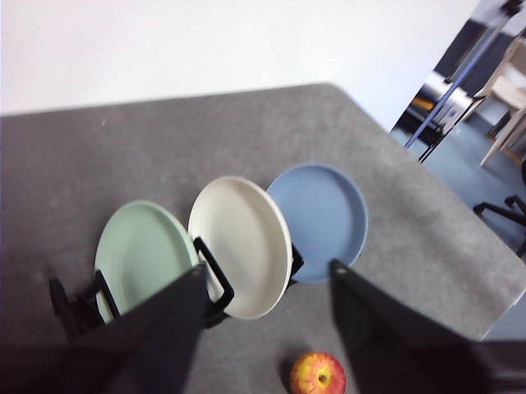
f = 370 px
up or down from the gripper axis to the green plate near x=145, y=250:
down
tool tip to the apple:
412 mm
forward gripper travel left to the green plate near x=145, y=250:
303 mm
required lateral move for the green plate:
left
